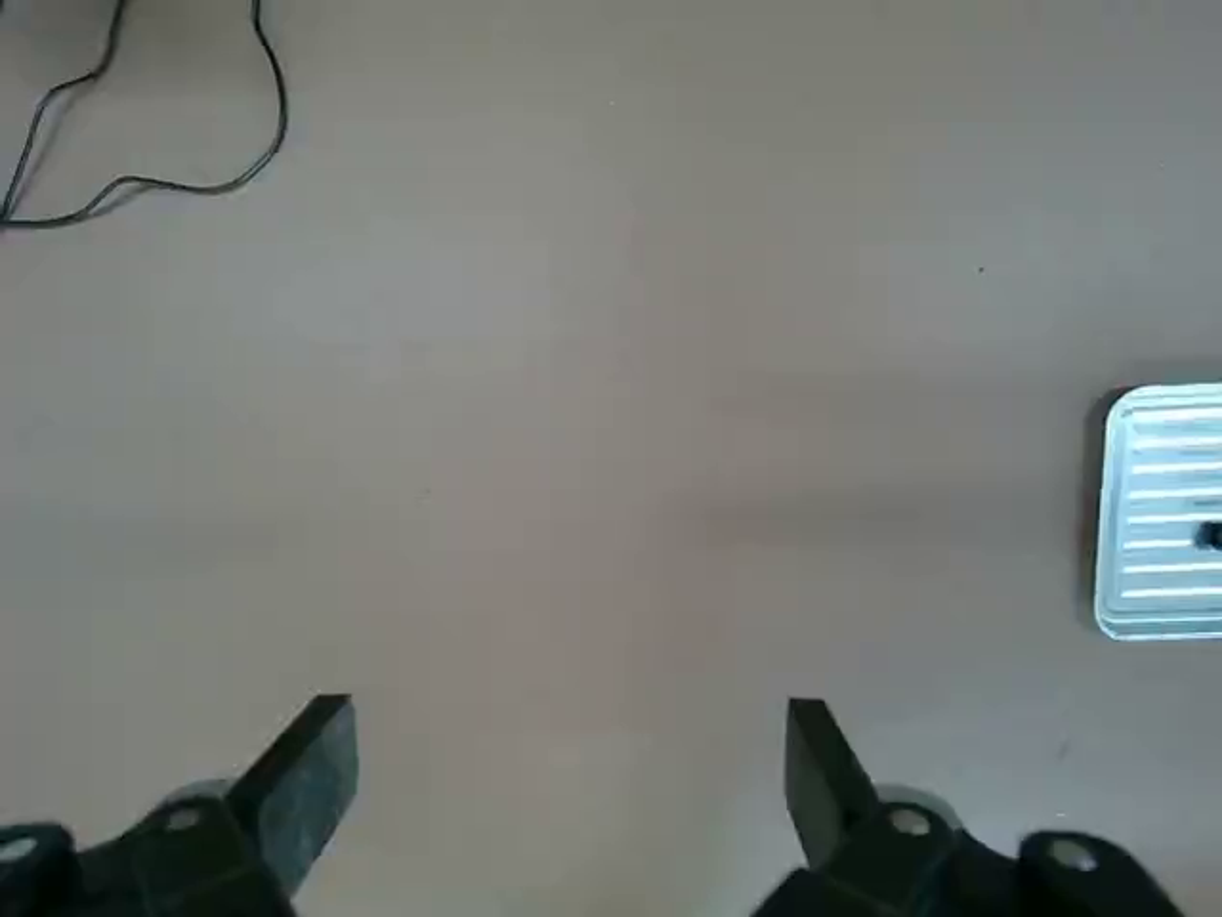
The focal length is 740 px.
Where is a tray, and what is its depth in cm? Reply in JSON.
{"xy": [1158, 511], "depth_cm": 56.6}
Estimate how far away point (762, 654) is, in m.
0.598
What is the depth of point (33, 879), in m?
0.088
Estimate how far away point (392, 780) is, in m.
0.630
